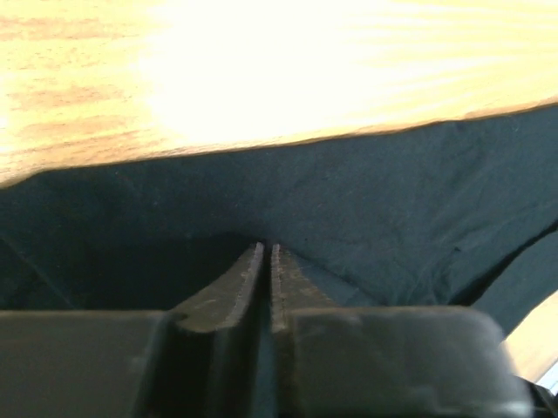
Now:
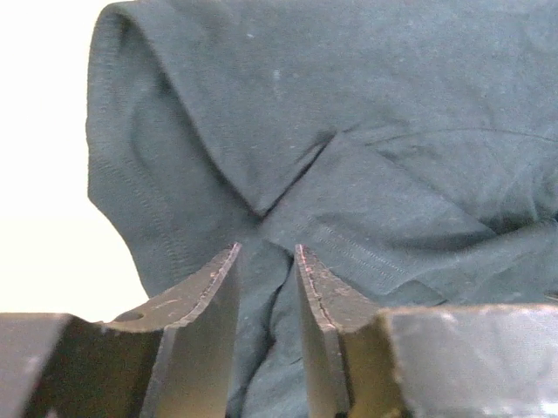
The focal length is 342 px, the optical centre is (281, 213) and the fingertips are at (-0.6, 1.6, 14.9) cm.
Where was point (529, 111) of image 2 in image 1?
[427, 226]
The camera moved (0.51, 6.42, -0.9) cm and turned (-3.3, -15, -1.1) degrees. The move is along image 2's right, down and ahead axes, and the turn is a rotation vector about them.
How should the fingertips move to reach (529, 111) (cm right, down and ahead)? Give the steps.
In image 1: (427, 226)
Lens distortion: small
Without the rotation = (427, 226) rotated by (3.3, 15, 1.1) degrees = (549, 211)
Disparity in y = 211 − 111 = 100 px
Pixels from centre = 211 − 213 = -2 px
Depth = (focal length × move down − pixels from centre × move ahead) / disparity = (342 × 6.42 − (-2) × (-0.9)) / 100 = (2195.64 − 1.8) / 100 = 2193.84 / 100 = 21.9 cm
Right of the camera ≈ 16.1 cm
Down from the camera ≈ -6.7 cm
Offset = (right, down, depth) − fingertips = (16.1, -6.7, 21.9) − (-0.6, 1.6, 14.9) = (16.7, -8.3, 7.0) cm
Is that point where the fingertips would close? no
